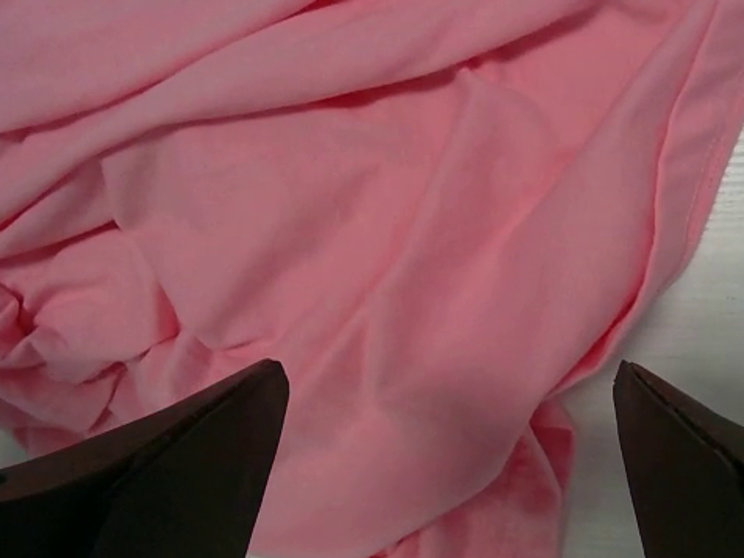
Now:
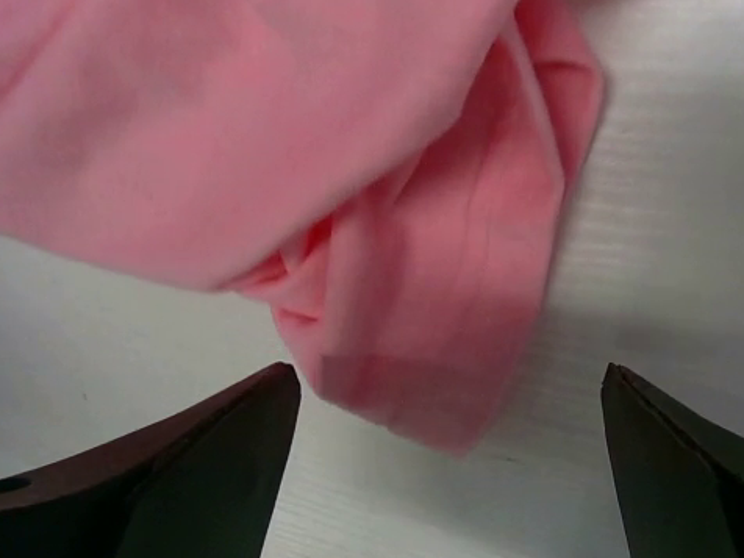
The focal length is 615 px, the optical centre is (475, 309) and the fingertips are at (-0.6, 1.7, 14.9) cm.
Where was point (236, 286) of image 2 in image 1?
out of view
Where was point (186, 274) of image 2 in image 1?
out of view
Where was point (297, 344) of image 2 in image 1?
out of view
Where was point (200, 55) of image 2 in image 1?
[334, 424]
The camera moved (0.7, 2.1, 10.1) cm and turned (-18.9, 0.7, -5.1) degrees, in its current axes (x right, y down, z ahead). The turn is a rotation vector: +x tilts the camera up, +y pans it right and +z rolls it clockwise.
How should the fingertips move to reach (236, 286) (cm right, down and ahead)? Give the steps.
Same point in image 1: out of view, so can't triangulate
Depth ≈ 16.6 cm
Right of the camera = (x - centre x) · depth / focal length = (236 - 475) · 16.6 / 615 = -6.5 cm
Down from the camera = (y - centre y) · depth / focal length = (286 - 309) · 16.6 / 615 = -0.6 cm
Offset = (right, down, depth) - fingertips = (-6.5, -0.6, 16.6) - (-0.6, 1.7, 14.9) = (-5.9, -2.3, 1.7) cm
Is that point where the fingertips would close? no
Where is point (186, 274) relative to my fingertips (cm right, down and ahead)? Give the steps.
Same point in image 1: out of view, so can't triangulate
Depth ≈ 17.1 cm
Right of the camera = (x - centre x) · depth / focal length = (186 - 475) · 17.1 / 615 = -8.0 cm
Down from the camera = (y - centre y) · depth / focal length = (274 - 309) · 17.1 / 615 = -1.0 cm
Offset = (right, down, depth) - fingertips = (-8.0, -1.0, 17.1) - (-0.6, 1.7, 14.9) = (-7.4, -2.7, 2.2) cm
Is that point where the fingertips would close? no
